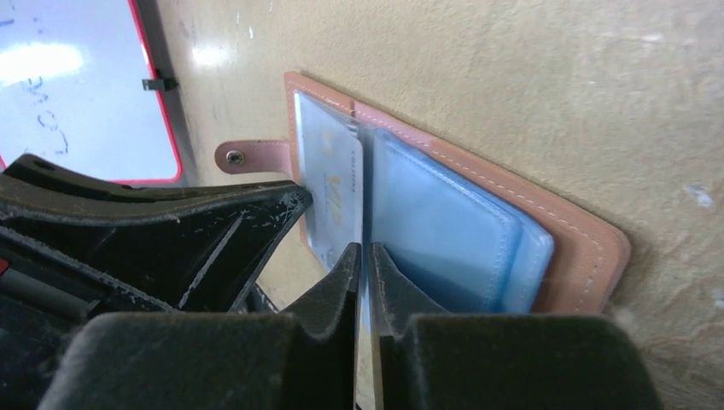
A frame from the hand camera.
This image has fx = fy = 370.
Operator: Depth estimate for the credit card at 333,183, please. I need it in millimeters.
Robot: approx. 167 millimeters
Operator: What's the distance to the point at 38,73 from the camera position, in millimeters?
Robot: approx. 480 millimeters
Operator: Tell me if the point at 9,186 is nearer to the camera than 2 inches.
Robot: no
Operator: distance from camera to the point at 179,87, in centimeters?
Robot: approx. 46.4 centimeters
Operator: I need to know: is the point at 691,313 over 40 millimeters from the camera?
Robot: yes
